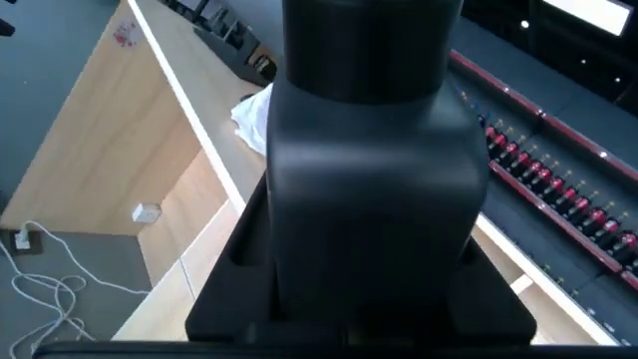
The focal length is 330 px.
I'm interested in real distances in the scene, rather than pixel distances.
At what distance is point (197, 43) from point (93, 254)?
3.061 ft

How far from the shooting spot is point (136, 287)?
1.244 meters

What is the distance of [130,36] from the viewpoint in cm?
94.7

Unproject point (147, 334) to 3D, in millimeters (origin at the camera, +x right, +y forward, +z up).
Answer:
(-285, 545, -258)

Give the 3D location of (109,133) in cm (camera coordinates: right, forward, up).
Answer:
(-70.6, 110.4, 16.0)

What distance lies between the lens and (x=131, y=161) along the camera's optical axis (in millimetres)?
1210

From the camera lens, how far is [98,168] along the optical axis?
1.169 metres

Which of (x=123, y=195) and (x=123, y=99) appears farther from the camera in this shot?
(x=123, y=195)

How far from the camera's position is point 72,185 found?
1.166m

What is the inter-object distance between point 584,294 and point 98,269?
220.6cm

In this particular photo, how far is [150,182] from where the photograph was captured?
130.7 centimetres

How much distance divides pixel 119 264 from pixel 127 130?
53.9 centimetres

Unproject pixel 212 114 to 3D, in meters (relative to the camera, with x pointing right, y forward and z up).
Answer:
(-0.182, 0.570, 0.115)

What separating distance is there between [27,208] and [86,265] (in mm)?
278

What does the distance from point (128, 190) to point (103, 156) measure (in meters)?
0.188

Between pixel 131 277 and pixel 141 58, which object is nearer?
pixel 141 58

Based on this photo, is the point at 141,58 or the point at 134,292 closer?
the point at 141,58

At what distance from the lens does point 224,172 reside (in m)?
0.459

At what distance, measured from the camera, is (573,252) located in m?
1.691

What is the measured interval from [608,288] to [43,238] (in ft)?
8.102

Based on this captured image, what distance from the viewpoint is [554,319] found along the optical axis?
22.70 inches
